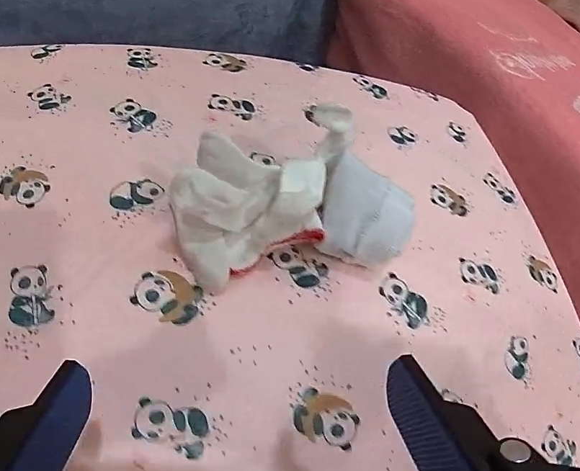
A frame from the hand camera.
Of the two, the surface at 70,348 and the surface at 62,40, the one nearest the camera is the surface at 70,348.
The direct distance between the surface at 62,40 and the surface at 46,311 works out to thirty-four centimetres.
The surface at 46,311 appears at a camera distance of nineteen centimetres.
The range from the camera to the surface at 472,171 is thirty-seven centimetres.
The segment joining the surface at 119,297 and the surface at 472,171 has a length of thirty-one centimetres.
The estimated depth of the surface at 119,297 from the camera is twenty-one centimetres.
The distance between the camera and the surface at 0,310 comes out to eighteen centimetres.
The surface at 146,331 appears at a camera distance of twenty centimetres.
